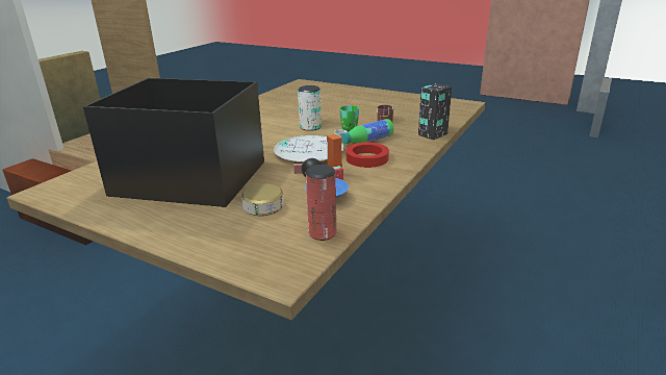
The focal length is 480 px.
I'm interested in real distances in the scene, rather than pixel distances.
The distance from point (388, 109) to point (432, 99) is 17.7 cm.
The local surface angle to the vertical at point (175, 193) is 0 deg.
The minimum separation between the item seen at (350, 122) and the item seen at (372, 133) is 5.0 cm.
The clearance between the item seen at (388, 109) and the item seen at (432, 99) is 12.1 cm.
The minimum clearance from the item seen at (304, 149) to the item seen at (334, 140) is 5.0 cm.
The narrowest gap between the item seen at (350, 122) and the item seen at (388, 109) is 7.9 cm.
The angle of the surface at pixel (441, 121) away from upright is 0 deg.
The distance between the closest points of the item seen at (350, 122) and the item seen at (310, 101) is 5.9 cm.
